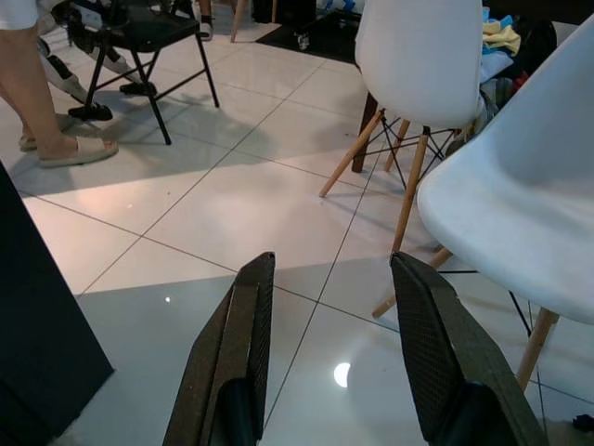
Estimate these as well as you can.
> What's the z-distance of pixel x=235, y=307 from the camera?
8.1 centimeters.
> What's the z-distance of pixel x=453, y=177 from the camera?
75.7 centimeters.
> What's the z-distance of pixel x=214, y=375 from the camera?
6.8 centimeters.
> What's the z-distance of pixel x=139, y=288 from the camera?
94.6 centimeters.
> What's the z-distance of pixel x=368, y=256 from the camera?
110.1 centimeters.
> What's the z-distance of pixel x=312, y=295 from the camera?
98.1 centimeters.
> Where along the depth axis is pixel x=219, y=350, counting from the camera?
7.2 centimeters.
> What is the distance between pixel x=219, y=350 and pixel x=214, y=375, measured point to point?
0.5 centimeters.
